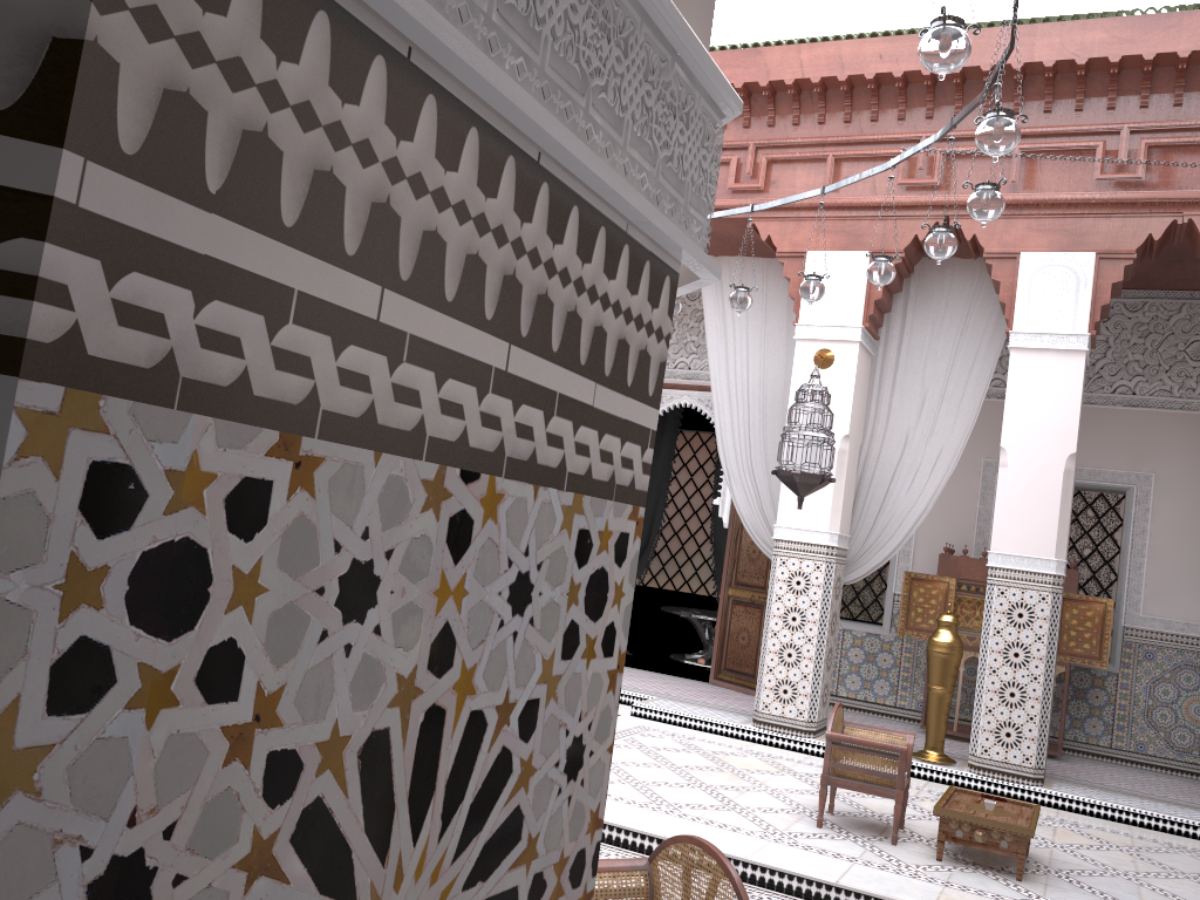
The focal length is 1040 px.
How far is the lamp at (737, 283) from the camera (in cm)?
339.8
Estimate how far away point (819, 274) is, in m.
3.099
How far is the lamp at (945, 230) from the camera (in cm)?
255.7
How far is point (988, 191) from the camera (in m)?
2.204
